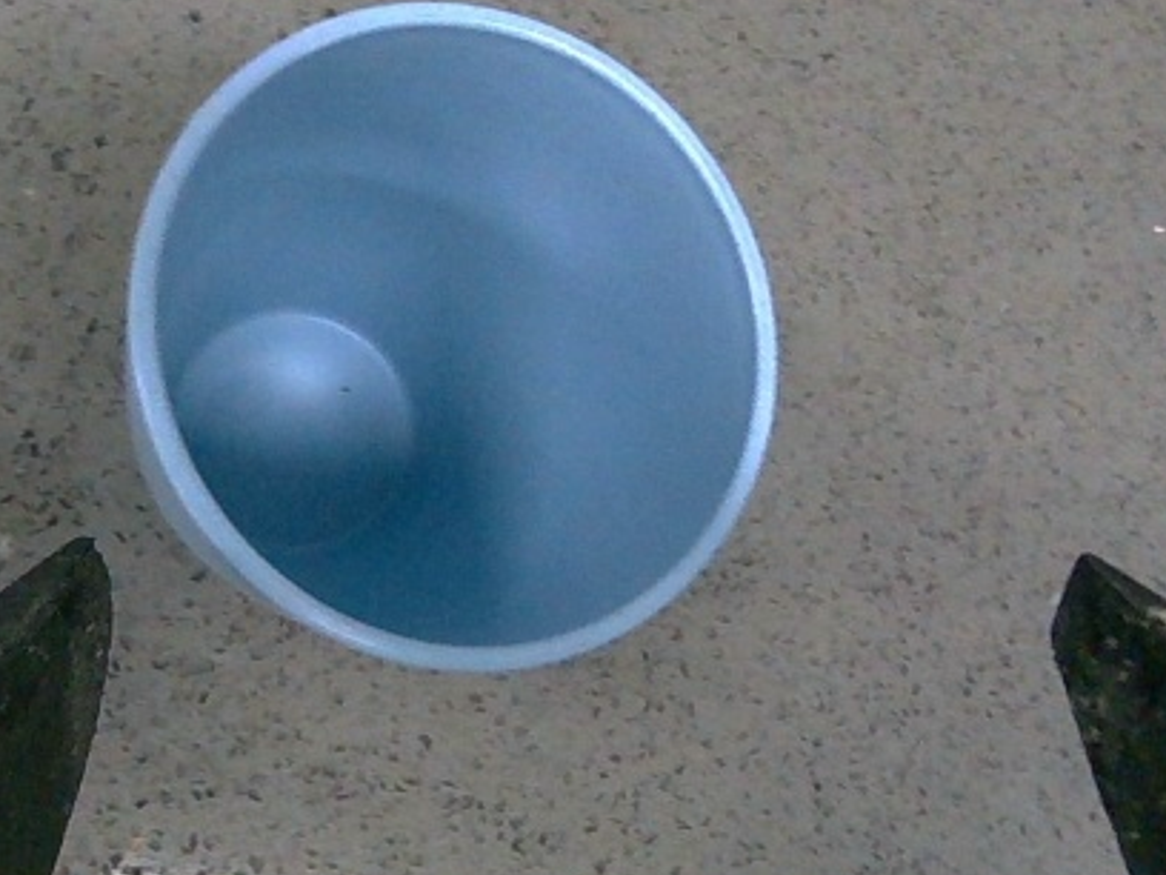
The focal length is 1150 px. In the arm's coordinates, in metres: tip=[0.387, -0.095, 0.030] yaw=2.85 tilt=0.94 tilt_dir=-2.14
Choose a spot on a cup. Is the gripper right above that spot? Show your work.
Cup: at (461, 338)
Going straight down, the gripper lands at: (489, 624)
Error right in the image: about 0.020 m, after correcting for the viewing angle (in raw pixels, the point is left of the landing spot)
Error up in the image: about 0.062 m
Image right, in the arm's axes = (cos(yaw), sin(yaw)) = (cos(2.85), sin(2.85)) = (-0.958, 0.287)
Image up, in the arm's axes = (-sin(yaw), cos(yaw)) = (-0.287, -0.958)
Move = error right * image right + error up * image up = 0.020 * (-0.958, 0.287) + 0.062 * (-0.287, -0.958) = (-0.037, -0.054) m
New position = tip + move = (0.387, -0.095) + (-0.037, -0.054) = (0.350, -0.149) m
Length of the move = sqrt((-0.037)^2 + (-0.054)^2) = 0.065 m
Lined up (within 0.02 m)? 0.065 >= 0.02, so no
